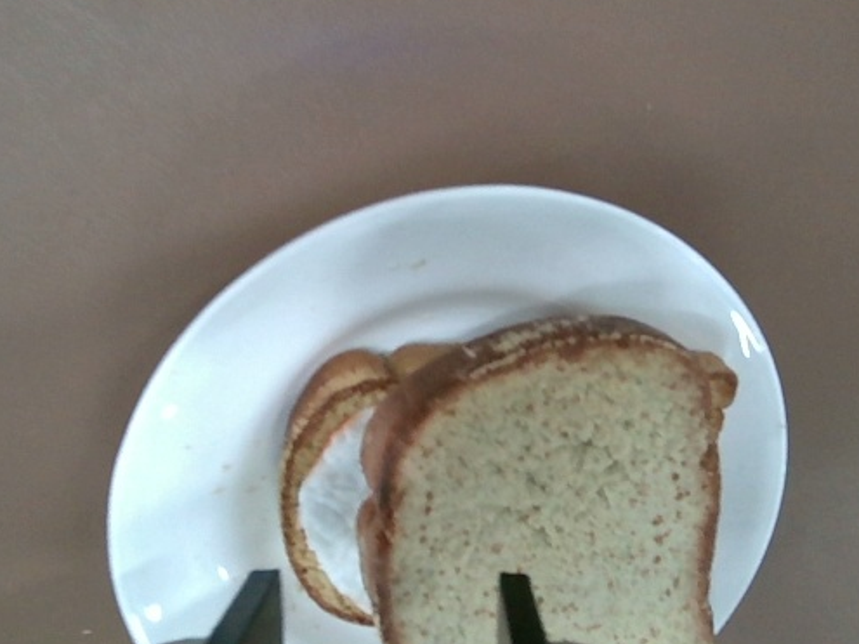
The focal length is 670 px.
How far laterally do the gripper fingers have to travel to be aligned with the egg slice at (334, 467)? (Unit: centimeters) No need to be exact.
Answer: left: 2
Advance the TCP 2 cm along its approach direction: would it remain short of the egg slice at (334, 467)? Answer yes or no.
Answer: yes
